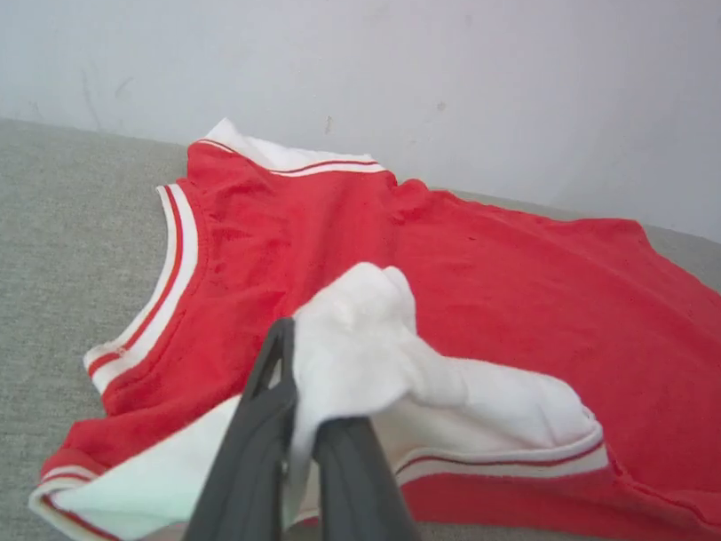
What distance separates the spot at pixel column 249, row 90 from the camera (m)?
0.473 m
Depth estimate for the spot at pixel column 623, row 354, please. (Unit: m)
0.276 m
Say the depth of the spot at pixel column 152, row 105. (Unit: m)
0.464 m
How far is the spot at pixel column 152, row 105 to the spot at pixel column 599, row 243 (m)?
0.468 m
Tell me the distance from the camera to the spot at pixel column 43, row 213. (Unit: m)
0.227 m
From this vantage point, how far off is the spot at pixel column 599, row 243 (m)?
0.398 m
